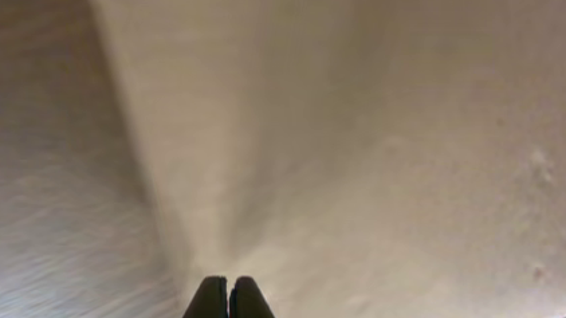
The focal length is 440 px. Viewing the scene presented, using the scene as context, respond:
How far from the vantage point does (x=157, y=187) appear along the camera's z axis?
20.5cm

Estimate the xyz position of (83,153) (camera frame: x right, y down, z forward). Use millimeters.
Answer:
(-97, -3, 203)

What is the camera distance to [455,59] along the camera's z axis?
0.226m

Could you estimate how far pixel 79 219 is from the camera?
21.3 cm

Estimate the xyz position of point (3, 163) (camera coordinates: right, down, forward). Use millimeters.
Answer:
(-133, 2, 193)

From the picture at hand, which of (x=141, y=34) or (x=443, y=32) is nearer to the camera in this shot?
(x=141, y=34)

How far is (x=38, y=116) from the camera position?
0.191 metres

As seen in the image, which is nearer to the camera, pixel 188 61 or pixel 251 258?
pixel 188 61

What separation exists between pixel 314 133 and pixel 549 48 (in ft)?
0.485

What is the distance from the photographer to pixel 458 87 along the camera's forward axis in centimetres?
23.1

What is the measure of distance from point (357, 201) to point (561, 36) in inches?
5.94

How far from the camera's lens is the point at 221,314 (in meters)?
0.079

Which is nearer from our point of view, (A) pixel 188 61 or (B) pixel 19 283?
(A) pixel 188 61

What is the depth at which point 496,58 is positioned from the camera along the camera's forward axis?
0.784ft

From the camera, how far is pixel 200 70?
0.625ft

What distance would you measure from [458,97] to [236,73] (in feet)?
0.381

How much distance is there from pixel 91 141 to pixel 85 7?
0.205ft

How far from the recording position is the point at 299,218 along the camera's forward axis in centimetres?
21.7

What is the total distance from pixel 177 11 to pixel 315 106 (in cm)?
7.6

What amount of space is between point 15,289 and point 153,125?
0.118 m

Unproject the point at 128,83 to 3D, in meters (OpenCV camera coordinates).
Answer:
(-0.068, -0.033, 0.185)
